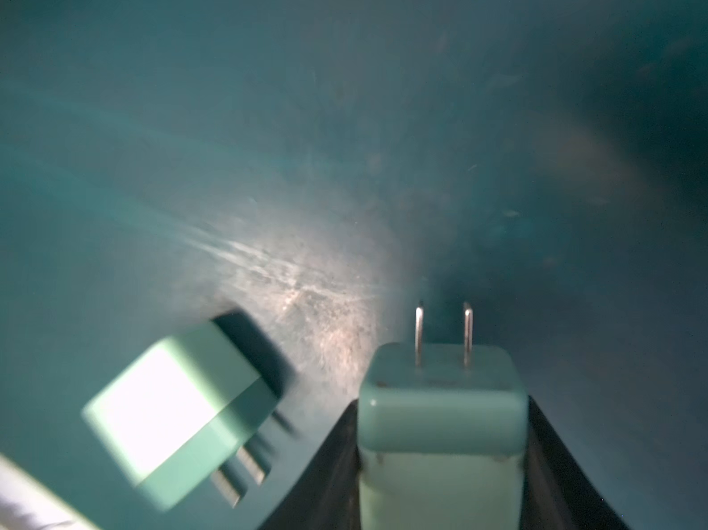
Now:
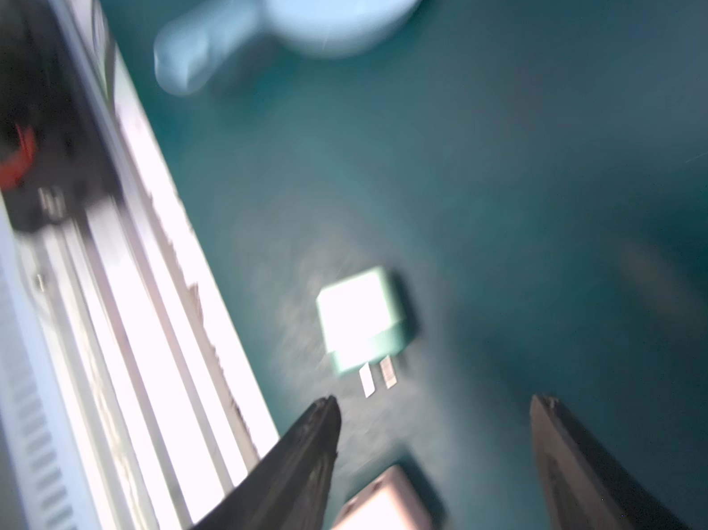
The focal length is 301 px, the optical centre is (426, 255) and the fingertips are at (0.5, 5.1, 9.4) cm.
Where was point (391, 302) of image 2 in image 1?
[213, 372]
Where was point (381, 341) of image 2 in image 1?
[217, 435]
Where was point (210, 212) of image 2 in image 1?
out of view
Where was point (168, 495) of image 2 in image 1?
out of view
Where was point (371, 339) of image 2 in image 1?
[193, 447]
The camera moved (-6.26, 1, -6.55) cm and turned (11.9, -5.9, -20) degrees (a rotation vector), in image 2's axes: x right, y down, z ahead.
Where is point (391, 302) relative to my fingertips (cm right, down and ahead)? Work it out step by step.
In image 1: (213, 372)
Lens distortion: small
Corrected for the turn = (213, 372) rotated by (-11.9, 5.9, 20) degrees = (205, 359)
Disparity in x = 205 − 391 = -186 px
Pixels from centre = 205 − 426 = -221 px
Depth = (focal length × move right − pixels from centre × move ahead) / disparity = (301 × (-6.26) − (-221) × (-6.55)) / (-186) = (-1884.26 − 1447.55) / (-186) = -3331.81 / (-186) = 17.9 cm
Right of the camera ≈ -2.1 cm
Down from the camera ≈ 2.6 cm
Offset = (right, down, depth) − fingertips = (-2.1, 2.6, 17.9) − (0.5, 5.1, 9.4) = (-2.6, -2.5, 8.5) cm
Between the fingers? no
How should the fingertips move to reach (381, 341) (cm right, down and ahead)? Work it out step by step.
In image 1: (217, 435)
Lens distortion: small
Corrected for the turn = (217, 435) rotated by (-11.9, 5.9, 20) degrees = (177, 425)
Disparity in x = 177 − 381 = -204 px
Pixels from centre = 177 − 426 = -249 px
Depth = (focal length × move right − pixels from centre × move ahead) / disparity = (301 × (-6.26) − (-249) × (-6.55)) / (-204) = (-1884.26 − 1630.95) / (-204) = -3515.21 / (-204) = 17.2 cm
Right of the camera ≈ -2.6 cm
Down from the camera ≈ 4.6 cm
Offset = (right, down, depth) − fingertips = (-2.6, 4.6, 17.2) − (0.5, 5.1, 9.4) = (-3.1, -0.5, 7.8) cm
Between the fingers? no
